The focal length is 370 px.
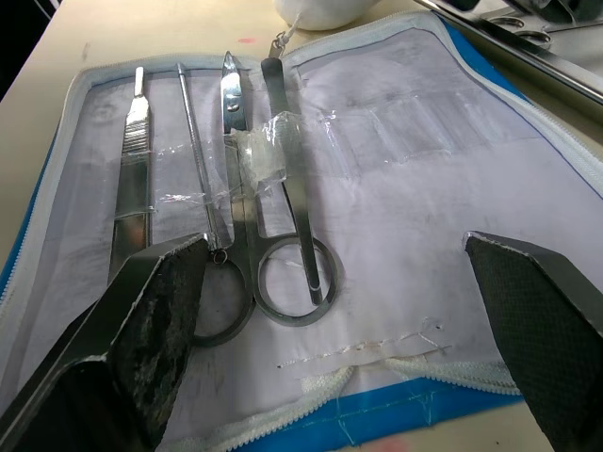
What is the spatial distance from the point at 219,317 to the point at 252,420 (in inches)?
1.04

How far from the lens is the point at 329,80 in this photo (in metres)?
0.16

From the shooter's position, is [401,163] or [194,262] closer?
[194,262]

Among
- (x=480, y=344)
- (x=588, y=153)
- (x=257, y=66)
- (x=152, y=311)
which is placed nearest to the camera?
(x=152, y=311)

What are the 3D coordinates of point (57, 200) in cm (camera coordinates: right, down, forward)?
(-8.3, -0.8, 12.3)

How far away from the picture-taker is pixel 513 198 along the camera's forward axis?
110 mm

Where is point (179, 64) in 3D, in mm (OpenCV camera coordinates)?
(-58, -74, 173)

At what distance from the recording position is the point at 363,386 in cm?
8.1

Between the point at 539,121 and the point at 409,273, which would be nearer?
the point at 409,273

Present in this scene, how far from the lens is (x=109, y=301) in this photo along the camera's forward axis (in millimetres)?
63

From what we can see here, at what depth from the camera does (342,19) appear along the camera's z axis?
0.20m

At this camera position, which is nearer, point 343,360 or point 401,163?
point 343,360

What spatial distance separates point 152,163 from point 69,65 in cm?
11.0

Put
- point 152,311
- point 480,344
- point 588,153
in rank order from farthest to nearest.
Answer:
point 588,153 → point 480,344 → point 152,311

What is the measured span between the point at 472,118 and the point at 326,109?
0.178 feet

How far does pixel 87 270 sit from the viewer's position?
0.10 meters

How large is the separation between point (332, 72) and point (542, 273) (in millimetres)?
125

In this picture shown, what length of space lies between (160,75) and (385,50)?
0.11 m

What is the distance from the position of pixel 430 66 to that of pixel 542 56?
0.159 feet

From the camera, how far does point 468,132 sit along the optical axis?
0.13 m

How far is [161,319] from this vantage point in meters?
0.07

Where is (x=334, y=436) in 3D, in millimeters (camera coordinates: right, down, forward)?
(7, 45, 77)

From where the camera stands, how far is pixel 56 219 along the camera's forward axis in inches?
4.61
